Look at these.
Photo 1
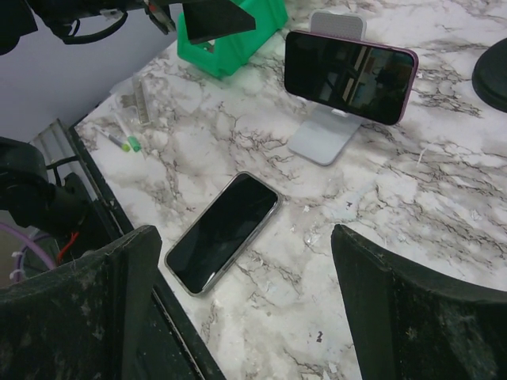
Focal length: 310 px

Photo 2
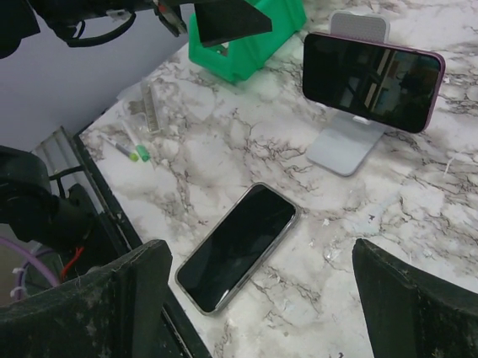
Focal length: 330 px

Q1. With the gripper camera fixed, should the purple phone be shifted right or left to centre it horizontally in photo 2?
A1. Left

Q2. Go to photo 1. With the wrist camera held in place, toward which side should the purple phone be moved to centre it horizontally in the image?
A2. Left

